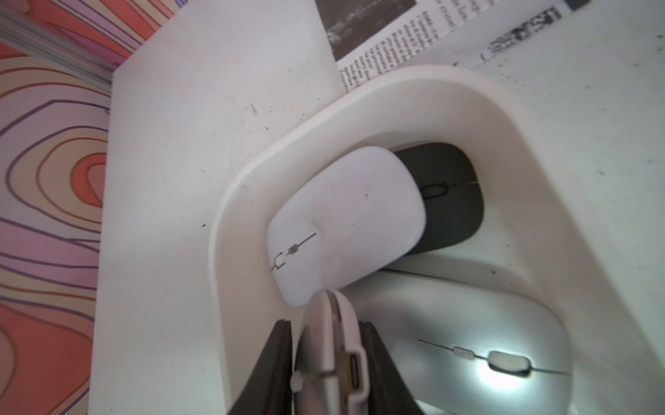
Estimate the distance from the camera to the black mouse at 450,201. 125 mm.
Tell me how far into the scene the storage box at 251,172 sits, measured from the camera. 135 mm.
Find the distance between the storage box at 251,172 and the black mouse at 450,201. 112 mm.
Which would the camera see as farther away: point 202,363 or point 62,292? Point 62,292.
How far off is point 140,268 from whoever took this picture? 285 mm.
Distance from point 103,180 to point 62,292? 170 mm.
